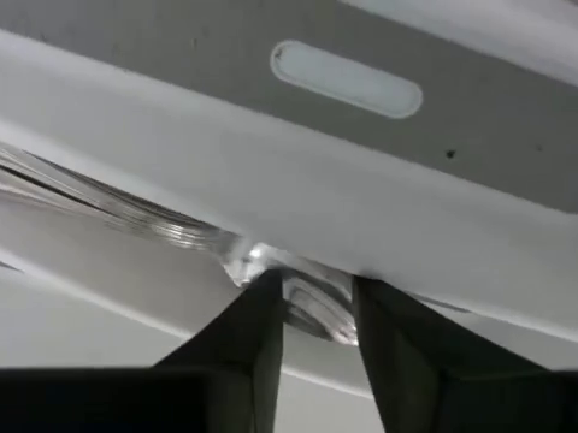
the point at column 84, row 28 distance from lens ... 101 mm
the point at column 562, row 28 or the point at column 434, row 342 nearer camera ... the point at column 434, row 342
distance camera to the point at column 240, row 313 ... 77 mm
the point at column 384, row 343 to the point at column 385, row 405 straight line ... 14 mm
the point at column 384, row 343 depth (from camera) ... 82 mm
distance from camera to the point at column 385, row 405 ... 83 mm
